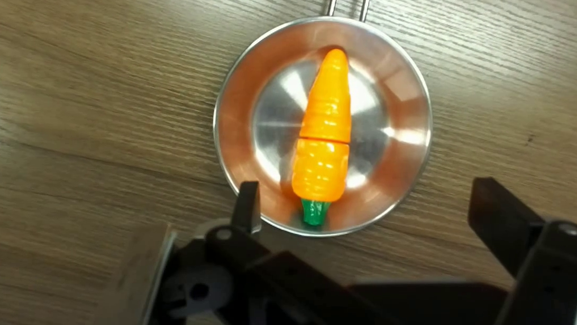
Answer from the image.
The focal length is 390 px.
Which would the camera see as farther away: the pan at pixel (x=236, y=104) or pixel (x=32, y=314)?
pixel (x=32, y=314)
